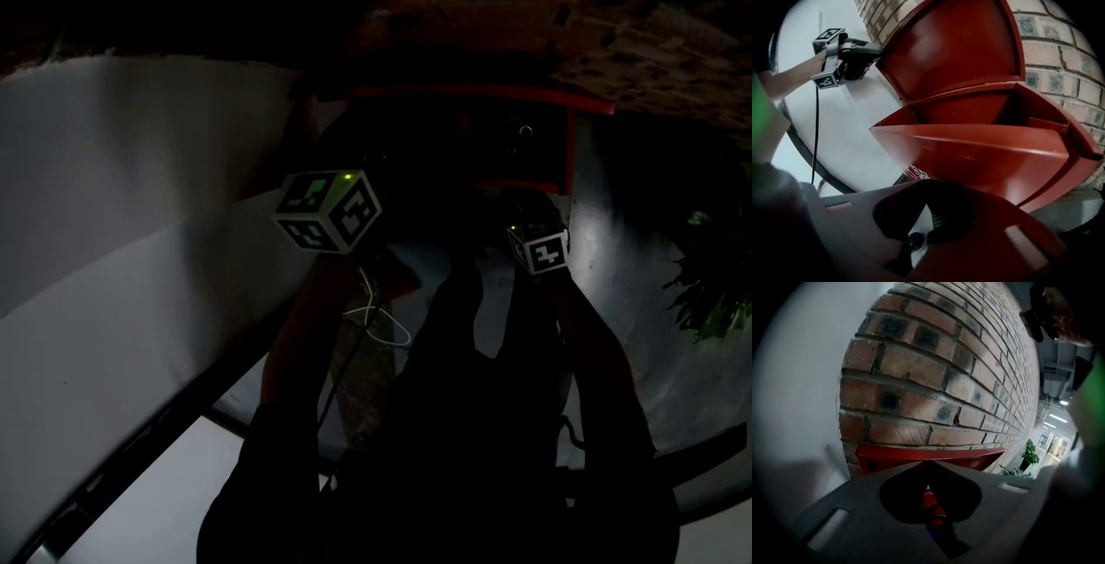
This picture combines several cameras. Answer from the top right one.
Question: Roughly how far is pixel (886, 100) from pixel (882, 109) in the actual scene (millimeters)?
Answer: Straight line: 47 millimeters.

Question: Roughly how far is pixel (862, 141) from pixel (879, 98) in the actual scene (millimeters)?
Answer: Straight line: 226 millimeters.

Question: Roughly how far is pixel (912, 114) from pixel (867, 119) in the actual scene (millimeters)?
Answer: Straight line: 221 millimeters.

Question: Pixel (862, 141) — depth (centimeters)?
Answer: Somewhere near 35.5 centimeters.

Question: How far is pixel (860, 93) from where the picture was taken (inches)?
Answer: The camera is 10.8 inches from pixel (860, 93).

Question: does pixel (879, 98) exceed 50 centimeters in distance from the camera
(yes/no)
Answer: No.

